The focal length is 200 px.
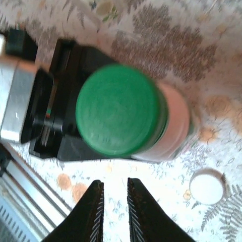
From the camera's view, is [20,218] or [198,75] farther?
[20,218]

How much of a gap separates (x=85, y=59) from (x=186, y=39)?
181 millimetres

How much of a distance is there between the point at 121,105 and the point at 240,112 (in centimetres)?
21.7

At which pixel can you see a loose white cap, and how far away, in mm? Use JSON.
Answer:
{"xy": [207, 186], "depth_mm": 242}

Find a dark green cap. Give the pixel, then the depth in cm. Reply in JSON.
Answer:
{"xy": [118, 110], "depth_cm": 8.0}

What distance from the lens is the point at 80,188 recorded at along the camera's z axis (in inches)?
12.45

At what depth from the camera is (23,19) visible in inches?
15.48

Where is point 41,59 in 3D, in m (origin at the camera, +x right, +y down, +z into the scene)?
(-0.153, -0.117, 0.368)

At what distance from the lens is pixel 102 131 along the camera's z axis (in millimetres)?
82

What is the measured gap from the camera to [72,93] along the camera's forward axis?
0.150 metres

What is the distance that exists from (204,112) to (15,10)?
1.394ft

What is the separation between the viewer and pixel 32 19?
38.4cm

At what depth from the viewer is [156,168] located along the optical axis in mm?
274

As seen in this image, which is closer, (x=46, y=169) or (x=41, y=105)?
(x=41, y=105)

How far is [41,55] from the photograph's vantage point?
369 millimetres

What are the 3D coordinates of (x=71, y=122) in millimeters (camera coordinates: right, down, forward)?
(-40, 1, 156)

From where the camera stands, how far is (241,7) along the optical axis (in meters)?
0.250

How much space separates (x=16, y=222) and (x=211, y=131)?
0.375 metres
